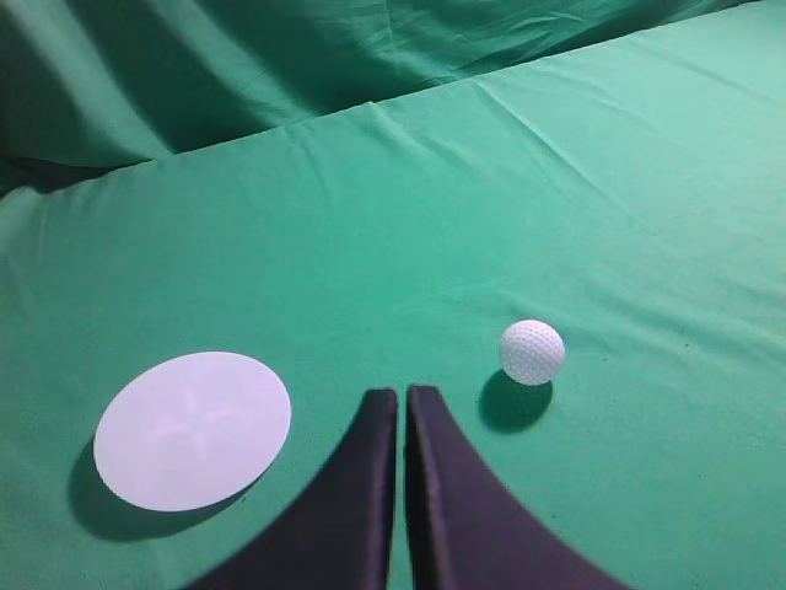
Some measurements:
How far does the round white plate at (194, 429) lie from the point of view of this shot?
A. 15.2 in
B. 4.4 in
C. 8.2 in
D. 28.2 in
A.
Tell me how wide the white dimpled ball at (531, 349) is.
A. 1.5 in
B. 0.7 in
A.
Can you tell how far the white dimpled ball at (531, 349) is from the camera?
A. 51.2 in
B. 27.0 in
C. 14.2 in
C.
